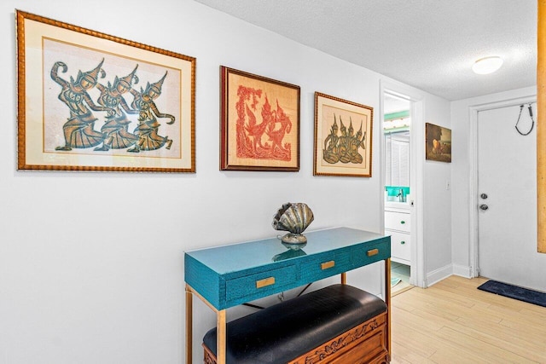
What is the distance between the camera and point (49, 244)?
1.34 metres

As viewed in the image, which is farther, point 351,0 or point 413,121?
point 413,121

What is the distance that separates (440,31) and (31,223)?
266cm

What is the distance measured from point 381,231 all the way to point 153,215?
2.19m

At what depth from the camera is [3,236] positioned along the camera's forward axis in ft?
4.10

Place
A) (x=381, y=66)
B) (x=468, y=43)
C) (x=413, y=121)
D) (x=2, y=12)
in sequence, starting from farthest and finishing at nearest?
(x=413, y=121)
(x=381, y=66)
(x=468, y=43)
(x=2, y=12)

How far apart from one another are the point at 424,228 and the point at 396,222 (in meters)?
0.51

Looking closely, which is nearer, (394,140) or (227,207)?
(227,207)

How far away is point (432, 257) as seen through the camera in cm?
362

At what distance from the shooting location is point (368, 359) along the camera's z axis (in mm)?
1903

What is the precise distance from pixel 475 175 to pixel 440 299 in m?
1.71

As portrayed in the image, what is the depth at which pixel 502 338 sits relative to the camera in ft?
7.84

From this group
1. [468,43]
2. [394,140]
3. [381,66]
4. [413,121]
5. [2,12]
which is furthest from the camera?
[394,140]

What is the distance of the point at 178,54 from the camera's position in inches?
65.6

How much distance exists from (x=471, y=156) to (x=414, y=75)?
5.27 ft

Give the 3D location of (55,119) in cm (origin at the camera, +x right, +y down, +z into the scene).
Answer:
(-98, -28, 134)

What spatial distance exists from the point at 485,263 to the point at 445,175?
123 cm

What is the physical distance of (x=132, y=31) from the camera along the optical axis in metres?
1.54

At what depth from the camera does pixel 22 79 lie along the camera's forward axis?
1261 mm

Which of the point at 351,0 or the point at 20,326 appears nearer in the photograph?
the point at 20,326

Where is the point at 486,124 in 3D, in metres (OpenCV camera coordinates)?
(2.69, -0.72, 3.76)

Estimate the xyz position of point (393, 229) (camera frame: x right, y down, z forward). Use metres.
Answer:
(1.63, 0.64, 4.03)

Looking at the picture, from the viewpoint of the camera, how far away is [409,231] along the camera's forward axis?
380 centimetres
